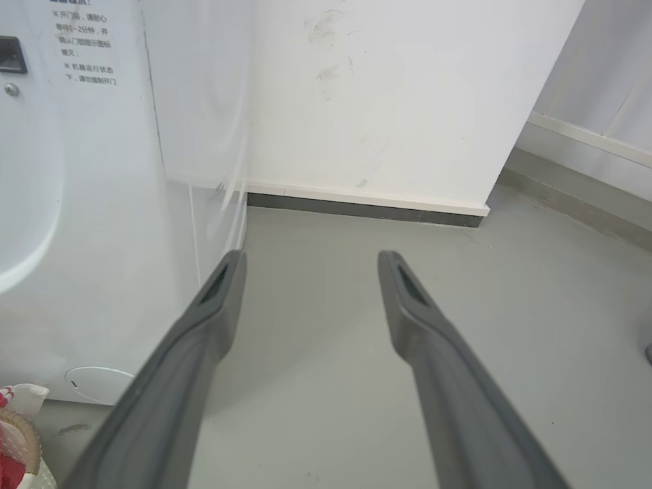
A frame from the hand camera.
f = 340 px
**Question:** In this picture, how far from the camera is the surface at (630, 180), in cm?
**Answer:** That's 133.7 centimeters.

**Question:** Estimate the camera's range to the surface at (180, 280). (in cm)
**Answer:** 31.1 centimeters.

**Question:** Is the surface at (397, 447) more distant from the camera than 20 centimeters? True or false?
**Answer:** True

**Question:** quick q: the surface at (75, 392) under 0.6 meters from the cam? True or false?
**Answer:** True

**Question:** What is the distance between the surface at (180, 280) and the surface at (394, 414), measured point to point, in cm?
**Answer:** Around 42.5 centimeters, point to point.

